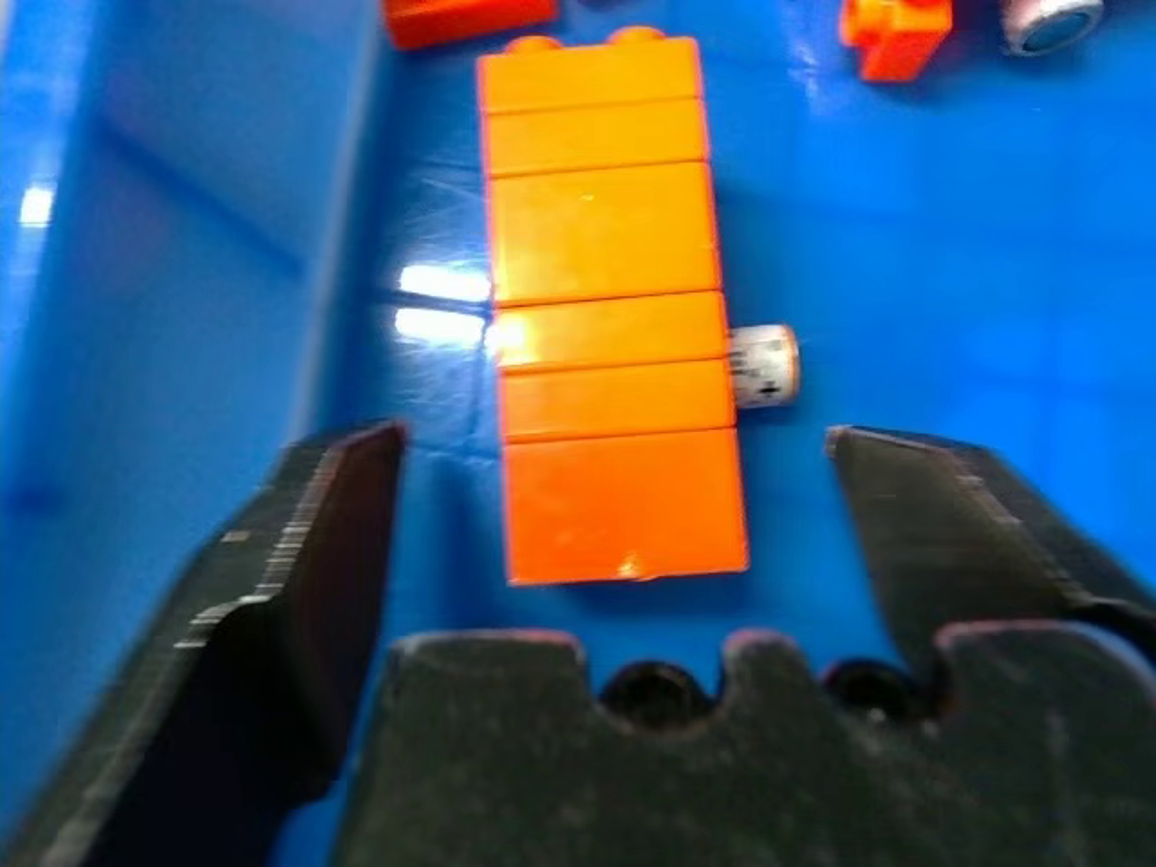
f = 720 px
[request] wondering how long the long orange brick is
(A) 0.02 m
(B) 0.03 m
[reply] (B)
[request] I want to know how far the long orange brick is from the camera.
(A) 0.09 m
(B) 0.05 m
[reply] (A)
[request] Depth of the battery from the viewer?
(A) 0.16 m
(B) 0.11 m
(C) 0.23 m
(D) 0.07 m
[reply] (B)
